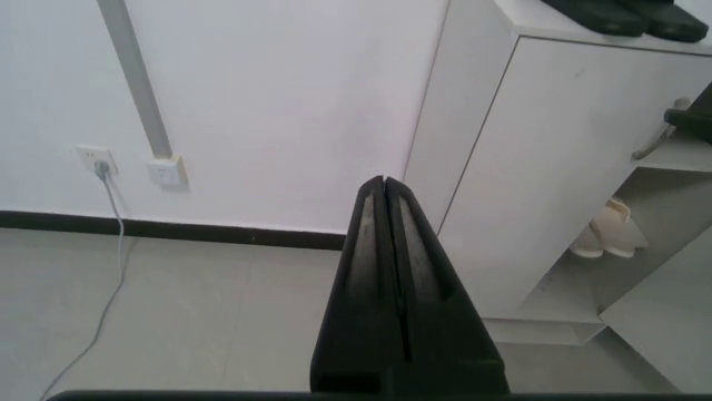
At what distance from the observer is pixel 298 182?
29.05 inches

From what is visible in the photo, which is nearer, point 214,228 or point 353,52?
point 353,52

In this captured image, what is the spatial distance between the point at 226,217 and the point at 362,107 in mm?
396

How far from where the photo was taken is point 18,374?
644 mm

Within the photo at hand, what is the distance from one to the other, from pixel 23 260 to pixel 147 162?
392 millimetres

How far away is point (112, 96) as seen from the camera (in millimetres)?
607

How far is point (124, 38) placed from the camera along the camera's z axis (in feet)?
1.752

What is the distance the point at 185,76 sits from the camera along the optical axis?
23.01 inches

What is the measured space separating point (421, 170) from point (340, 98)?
18.1 cm

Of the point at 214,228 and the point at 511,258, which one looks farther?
the point at 214,228

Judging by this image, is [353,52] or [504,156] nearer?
[504,156]

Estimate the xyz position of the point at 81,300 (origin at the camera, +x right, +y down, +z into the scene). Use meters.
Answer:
(-0.552, 0.197, 0.737)

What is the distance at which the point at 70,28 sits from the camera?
0.534 meters

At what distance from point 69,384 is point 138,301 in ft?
0.562

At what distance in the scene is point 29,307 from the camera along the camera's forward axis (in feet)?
2.356

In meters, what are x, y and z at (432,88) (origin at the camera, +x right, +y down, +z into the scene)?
(0.124, -0.179, 0.566)

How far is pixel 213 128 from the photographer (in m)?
0.650

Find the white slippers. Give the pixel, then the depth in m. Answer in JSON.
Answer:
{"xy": [612, 227], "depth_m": 0.628}
